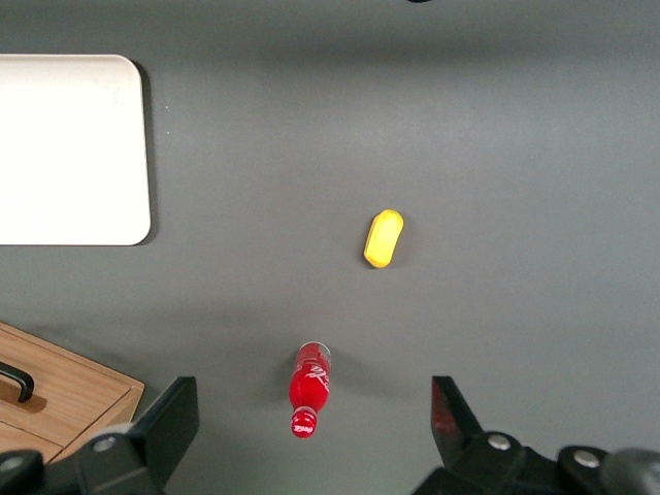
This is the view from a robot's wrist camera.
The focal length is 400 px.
(1) Where along the depth axis is the point at (67, 92), counting from the camera?
Options: 559 mm | 1203 mm | 259 mm | 2593 mm
Solution: 559 mm
(2) Depth of the point at (273, 261) from the viewer?
Options: 1302 mm | 601 mm | 277 mm
Solution: 601 mm
(3) From where this photo was taken, how far away is the point at (612, 229)?
Options: 604 mm | 163 mm | 314 mm
Solution: 604 mm
(4) Estimate the distance between the camera and the point at (154, 380).
Options: 1819 mm | 1066 mm | 625 mm | 3105 mm
Solution: 625 mm
(5) Q: distance between the point at (241, 237) and the point at (154, 380)?
Options: 436 mm | 270 mm | 104 mm | 167 mm
Solution: 270 mm
(6) The point at (241, 237) is how far from the camera?
Options: 595 mm | 160 mm | 83 mm | 309 mm
Solution: 595 mm
(7) What's the depth of the point at (295, 449) in this frame?
Options: 647 mm | 282 mm | 427 mm | 980 mm
Solution: 647 mm
